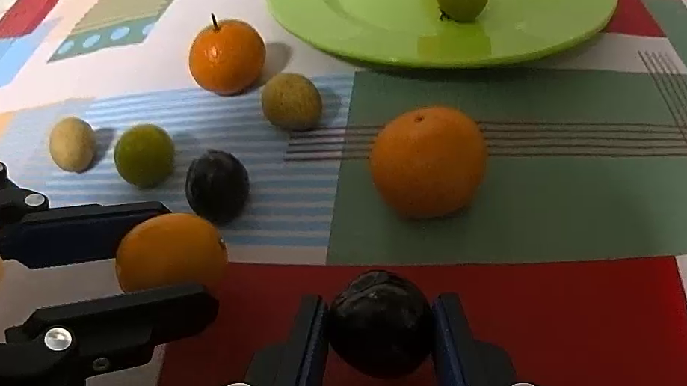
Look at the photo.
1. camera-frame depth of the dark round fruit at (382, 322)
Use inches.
~4.2 inches
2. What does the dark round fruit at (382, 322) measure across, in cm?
~2.7 centimetres
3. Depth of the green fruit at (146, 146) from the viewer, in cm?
~18.2 centimetres
